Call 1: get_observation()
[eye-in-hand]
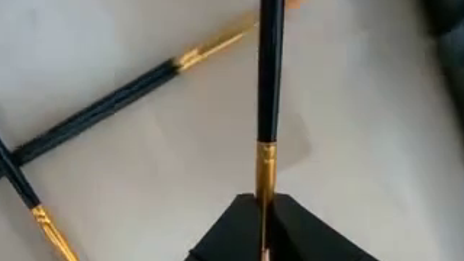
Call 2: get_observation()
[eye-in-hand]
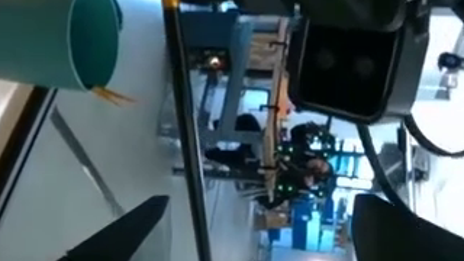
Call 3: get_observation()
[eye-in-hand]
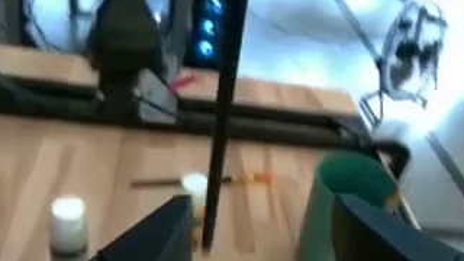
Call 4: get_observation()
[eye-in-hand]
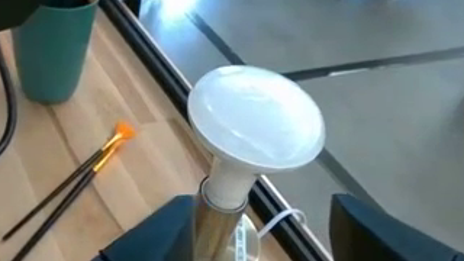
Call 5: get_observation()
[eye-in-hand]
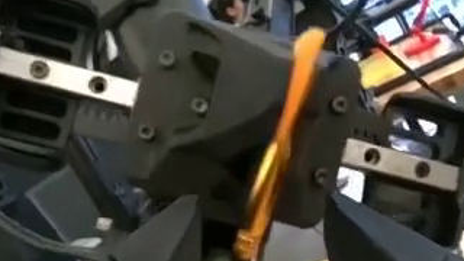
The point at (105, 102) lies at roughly 161 millimetres from the camera.
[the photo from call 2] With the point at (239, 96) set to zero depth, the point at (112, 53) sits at -3140 millimetres.
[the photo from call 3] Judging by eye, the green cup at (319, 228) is 474 millimetres from the camera.
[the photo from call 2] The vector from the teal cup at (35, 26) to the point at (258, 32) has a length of 3950 millimetres.
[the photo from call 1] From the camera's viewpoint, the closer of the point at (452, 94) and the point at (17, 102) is the point at (17, 102).
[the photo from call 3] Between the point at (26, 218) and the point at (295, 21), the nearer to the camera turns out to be the point at (26, 218).
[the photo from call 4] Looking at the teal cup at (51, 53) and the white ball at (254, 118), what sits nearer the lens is the white ball.
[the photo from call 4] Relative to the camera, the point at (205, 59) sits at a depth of 2301 millimetres.
